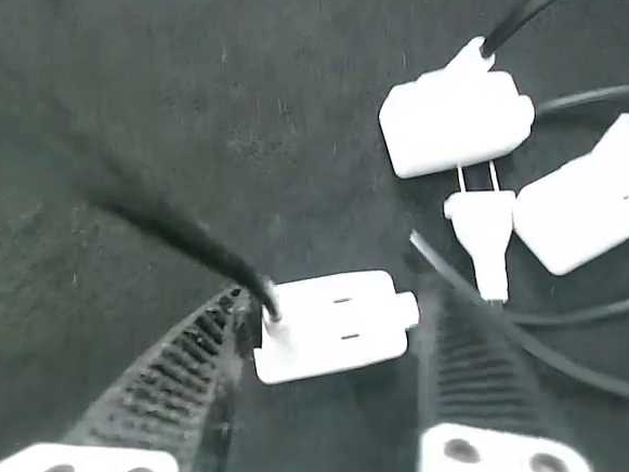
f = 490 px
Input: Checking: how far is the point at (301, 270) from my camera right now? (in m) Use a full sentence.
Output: The camera sees the point at (301, 270) at a depth of 0.183m.
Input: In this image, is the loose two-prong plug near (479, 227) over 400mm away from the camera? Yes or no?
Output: No
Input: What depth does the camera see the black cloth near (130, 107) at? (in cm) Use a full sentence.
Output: The estimated depth of the black cloth near (130, 107) from the camera is 19.4cm.
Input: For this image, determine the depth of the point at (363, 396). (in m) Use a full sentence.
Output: The distance from the camera to the point at (363, 396) is 0.174m.
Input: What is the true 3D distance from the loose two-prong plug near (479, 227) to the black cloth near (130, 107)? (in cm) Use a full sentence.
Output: Taking depth into account, the loose two-prong plug near (479, 227) and the black cloth near (130, 107) are 14.1cm apart.
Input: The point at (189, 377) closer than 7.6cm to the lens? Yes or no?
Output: No
